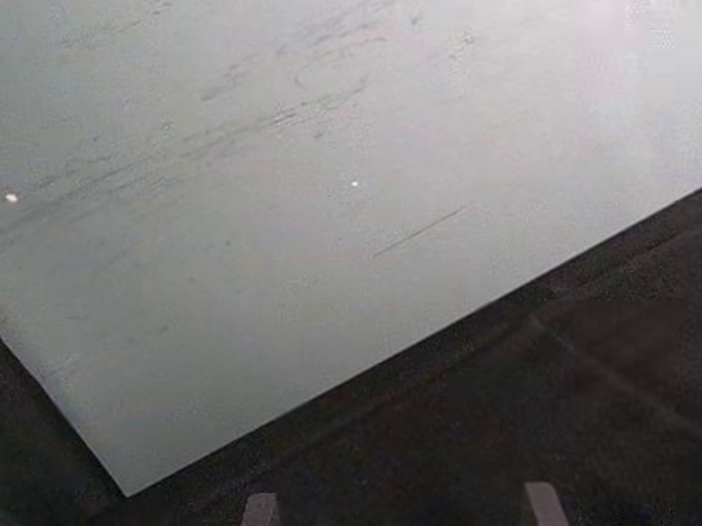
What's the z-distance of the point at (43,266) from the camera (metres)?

Around 0.650 m.

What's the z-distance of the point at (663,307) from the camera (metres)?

Around 0.377 m.

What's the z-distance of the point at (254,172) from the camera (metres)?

Around 0.684 m.

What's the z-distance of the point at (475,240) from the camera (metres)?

Around 0.793 m.

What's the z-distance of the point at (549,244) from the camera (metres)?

Around 0.832 m.

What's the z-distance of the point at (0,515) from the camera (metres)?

Around 0.617 m.

